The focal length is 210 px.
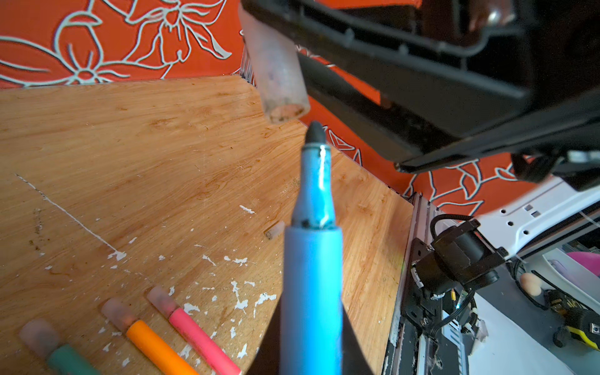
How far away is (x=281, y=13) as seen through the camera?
59 mm

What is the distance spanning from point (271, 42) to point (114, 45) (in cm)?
60.8

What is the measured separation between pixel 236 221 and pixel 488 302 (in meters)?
0.553

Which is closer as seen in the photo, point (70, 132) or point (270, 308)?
point (270, 308)

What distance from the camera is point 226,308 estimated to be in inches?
10.29

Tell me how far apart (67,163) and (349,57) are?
43.4 cm

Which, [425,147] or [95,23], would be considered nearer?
[425,147]

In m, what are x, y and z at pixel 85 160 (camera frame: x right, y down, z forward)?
(-0.334, -0.028, 0.319)

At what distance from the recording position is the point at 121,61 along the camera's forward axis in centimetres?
48.0

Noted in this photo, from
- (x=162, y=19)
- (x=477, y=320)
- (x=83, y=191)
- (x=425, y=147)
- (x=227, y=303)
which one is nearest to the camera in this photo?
(x=425, y=147)

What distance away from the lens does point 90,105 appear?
0.394 meters

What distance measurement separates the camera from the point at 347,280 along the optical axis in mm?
356

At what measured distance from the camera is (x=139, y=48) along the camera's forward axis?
49.6 cm

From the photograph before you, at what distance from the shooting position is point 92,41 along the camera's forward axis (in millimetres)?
426

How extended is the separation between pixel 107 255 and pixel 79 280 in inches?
1.18

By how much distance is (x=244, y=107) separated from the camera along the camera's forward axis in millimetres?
609

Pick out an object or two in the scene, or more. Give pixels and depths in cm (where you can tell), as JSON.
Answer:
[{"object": "blue pen", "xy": [312, 259]}, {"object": "loose cap", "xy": [274, 230], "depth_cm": 35.8}, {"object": "clear pen cap", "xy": [279, 74]}]

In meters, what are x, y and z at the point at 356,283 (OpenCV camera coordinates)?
(0.088, 0.163, 0.358)
